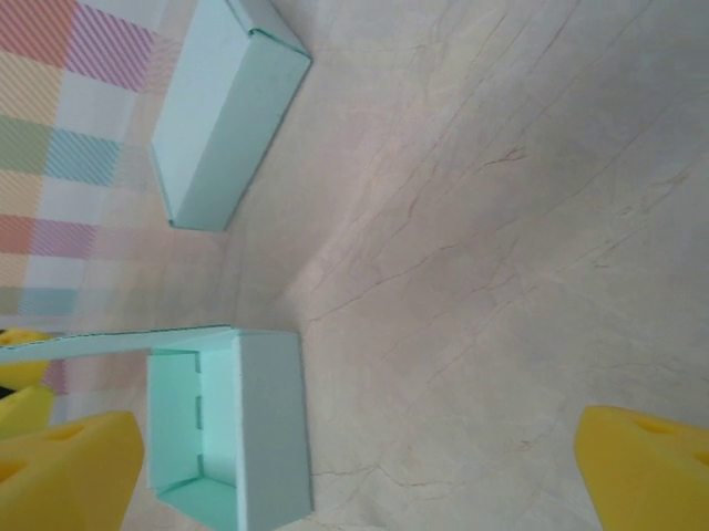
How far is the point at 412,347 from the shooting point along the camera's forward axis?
194 millimetres

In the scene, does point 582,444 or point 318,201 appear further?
point 318,201

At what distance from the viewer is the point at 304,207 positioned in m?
0.26

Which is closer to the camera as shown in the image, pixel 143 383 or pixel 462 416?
pixel 462 416

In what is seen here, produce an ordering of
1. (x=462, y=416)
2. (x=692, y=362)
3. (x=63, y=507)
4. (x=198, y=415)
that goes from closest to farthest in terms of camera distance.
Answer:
(x=63, y=507), (x=692, y=362), (x=462, y=416), (x=198, y=415)

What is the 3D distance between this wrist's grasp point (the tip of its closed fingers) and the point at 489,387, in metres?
0.09

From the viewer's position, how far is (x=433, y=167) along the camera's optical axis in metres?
0.19

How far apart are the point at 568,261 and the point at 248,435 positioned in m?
0.17

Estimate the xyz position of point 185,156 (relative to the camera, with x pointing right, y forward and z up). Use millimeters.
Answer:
(-114, 303, 77)

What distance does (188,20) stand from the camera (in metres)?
0.43

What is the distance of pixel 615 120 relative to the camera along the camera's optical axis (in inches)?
5.40

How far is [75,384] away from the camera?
75.5 cm

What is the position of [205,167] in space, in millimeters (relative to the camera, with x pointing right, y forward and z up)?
(-96, 291, 67)

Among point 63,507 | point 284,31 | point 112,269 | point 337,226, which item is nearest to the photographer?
point 63,507

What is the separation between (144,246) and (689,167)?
500mm

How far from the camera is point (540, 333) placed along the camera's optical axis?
0.496ft

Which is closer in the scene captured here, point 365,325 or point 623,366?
point 623,366

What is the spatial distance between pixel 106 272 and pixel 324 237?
1.671ft

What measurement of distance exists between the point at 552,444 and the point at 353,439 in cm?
10.2

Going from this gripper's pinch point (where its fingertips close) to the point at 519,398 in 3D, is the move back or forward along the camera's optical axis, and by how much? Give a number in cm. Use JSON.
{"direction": "forward", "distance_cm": 6.3}

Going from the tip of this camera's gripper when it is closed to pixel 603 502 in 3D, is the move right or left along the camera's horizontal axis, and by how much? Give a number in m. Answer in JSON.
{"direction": "right", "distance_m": 0.048}

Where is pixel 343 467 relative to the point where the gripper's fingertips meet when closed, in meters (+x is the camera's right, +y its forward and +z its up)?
(-0.004, 0.131, -0.068)

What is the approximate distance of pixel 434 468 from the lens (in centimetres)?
18.1

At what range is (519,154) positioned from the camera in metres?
0.16

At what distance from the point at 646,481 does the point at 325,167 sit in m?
0.21

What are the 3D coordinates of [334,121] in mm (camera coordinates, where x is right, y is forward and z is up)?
(-9, 246, 83)

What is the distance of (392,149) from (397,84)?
0.105 feet
